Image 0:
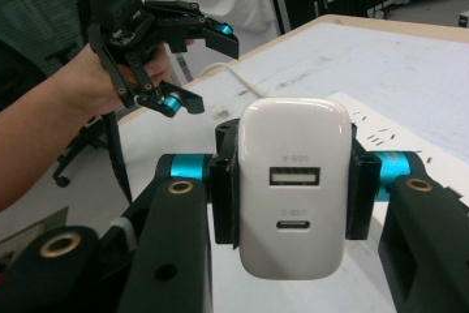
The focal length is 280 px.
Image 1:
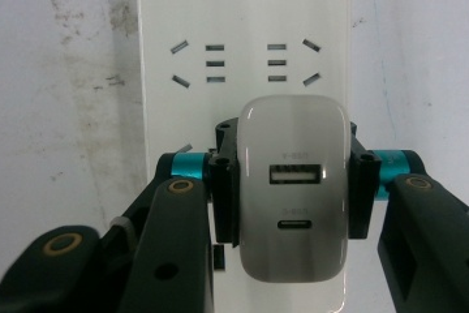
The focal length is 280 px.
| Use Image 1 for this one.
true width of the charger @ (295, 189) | 0.034 m |
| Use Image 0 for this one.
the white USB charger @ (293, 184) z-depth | 0.090 m |
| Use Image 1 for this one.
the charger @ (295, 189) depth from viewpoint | 0.089 m |
